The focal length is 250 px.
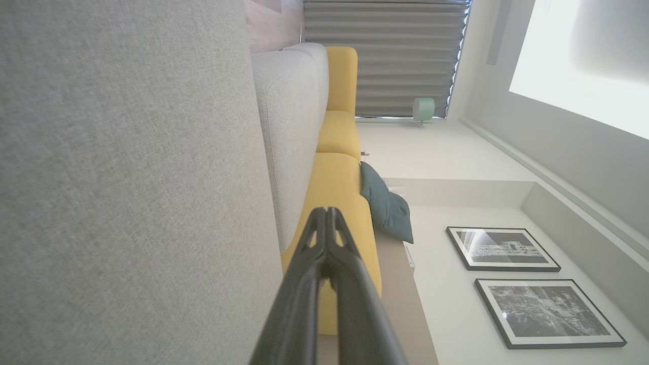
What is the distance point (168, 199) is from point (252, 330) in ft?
0.82

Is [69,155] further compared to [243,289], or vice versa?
[243,289]

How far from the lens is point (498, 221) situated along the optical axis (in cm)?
201.5

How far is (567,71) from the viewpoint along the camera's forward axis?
1940 millimetres

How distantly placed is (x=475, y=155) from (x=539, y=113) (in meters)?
0.68

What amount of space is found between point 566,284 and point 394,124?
256.8 centimetres

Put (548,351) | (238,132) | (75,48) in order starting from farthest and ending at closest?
(548,351) > (238,132) > (75,48)

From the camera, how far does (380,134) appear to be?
3.09 meters

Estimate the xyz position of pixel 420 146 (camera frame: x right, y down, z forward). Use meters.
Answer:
(1.067, -0.525, 2.735)

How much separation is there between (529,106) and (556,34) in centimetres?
63.7

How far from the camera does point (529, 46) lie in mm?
2343

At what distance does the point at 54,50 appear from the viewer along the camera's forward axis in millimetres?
103

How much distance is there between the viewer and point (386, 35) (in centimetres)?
314.3

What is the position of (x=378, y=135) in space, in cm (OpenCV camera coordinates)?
(66.9, -72.2, 305.3)

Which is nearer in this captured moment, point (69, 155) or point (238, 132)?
point (69, 155)

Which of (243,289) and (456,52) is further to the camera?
(456,52)

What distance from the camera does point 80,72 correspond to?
0.377ft

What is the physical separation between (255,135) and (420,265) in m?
1.53

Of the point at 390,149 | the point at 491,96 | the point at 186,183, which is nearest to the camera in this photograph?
the point at 186,183

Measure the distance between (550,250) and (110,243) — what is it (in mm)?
2361

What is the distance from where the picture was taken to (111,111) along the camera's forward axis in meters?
0.13

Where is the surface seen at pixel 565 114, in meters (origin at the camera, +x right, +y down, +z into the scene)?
(2.049, -0.670, 2.004)

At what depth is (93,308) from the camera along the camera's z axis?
12.6cm
